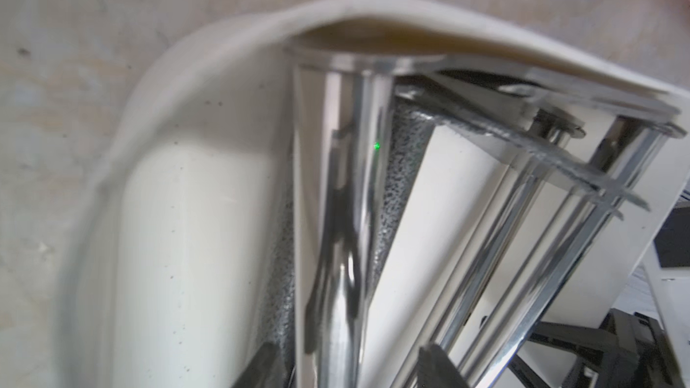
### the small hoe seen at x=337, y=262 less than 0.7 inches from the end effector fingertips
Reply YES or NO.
NO.

